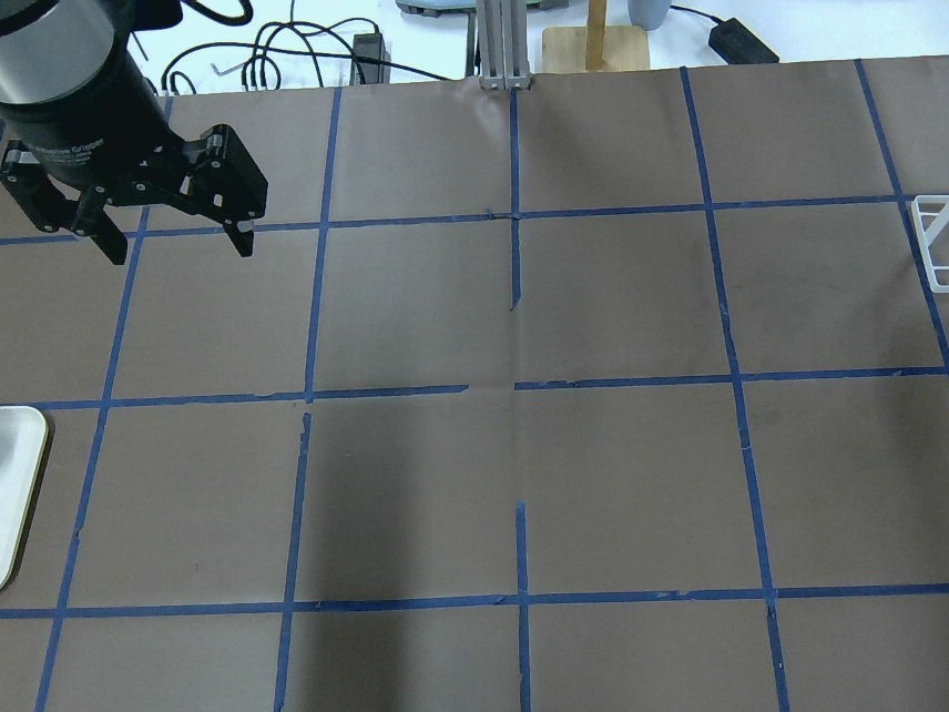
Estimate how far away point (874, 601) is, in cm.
76.9
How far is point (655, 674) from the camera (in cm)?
74.8
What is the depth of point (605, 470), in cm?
83.6
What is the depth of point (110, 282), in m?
0.981
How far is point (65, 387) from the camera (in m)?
0.914
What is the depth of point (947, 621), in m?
0.753
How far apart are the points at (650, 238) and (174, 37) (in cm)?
87.7
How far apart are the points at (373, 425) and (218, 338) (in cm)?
23.0
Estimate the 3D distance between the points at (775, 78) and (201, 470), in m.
0.894
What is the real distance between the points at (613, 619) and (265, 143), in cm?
76.6
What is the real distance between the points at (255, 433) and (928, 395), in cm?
75.2
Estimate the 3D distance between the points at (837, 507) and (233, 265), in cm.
76.4
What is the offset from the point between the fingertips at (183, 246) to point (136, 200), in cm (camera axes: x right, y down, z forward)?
-0.2, -1.6, -6.6
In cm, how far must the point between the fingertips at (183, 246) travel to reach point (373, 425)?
35.5
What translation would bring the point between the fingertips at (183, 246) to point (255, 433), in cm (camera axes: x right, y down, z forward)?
-5.0, 14.8, 32.2
